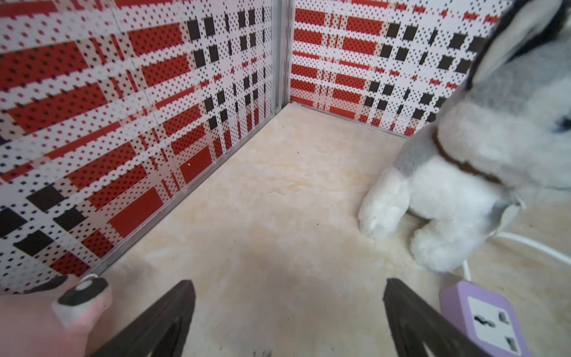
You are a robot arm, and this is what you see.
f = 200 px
### State the lateral offset of the grey husky plush with respect to the gripper tips. (Unit: centimetres) Reply in plain English.
Roughly 15 centimeters to the right for the grey husky plush.

### how much do we translate the arm in the plane normal to the approach direction to target the plug
(Unit: centimetres) Tell me briefly.
Just 18 centimeters to the right and 11 centimeters down.

### Please estimate how far the grey husky plush lies ahead of the gripper tips along its pointing axis. (Unit: centimetres) Tell me briefly.
Around 8 centimeters forward.

### Homework: given the wrist camera view, must the robot's hand move up or down to point directly at the grey husky plush? Tell me briefly.
Camera frame says up.

### Along the approach axis only, how far from the fingertips to the plug (centimetres)? Tell me briefly.
That'd be 5 centimeters.

